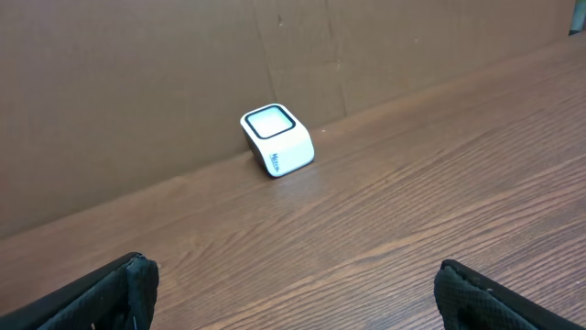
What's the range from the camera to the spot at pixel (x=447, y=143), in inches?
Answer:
Somewhere near 18.6in.
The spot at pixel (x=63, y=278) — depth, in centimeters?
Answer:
I'd say 40.8cm.
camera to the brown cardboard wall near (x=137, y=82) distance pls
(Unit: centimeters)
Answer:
The brown cardboard wall near (x=137, y=82) sits about 53.4cm away.
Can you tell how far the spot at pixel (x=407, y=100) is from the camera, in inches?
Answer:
Maybe 26.4in.
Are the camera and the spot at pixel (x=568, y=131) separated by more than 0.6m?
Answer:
No
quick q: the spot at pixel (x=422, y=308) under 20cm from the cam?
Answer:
No
